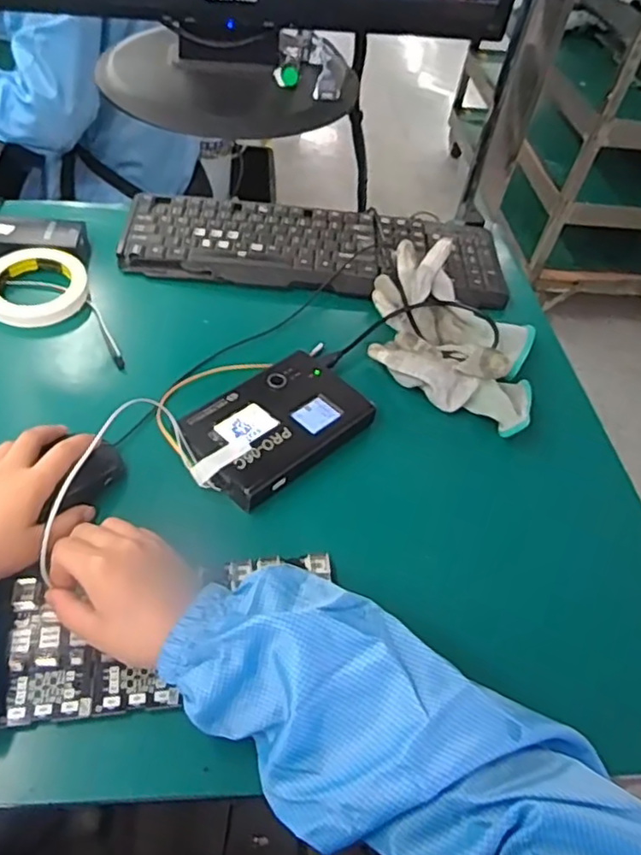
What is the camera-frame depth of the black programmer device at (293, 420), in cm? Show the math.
Opposite edges: (212, 483), (349, 384)
True size across the view: about 14.7 cm
Apparent size = sqrt((349 - 212)^2 + (483 - 384)^2) = 169 px
Focal length: about 640 px
Depth = focal length * true size / apparent size = 640 * 14.7 / 169 = 55.7 cm
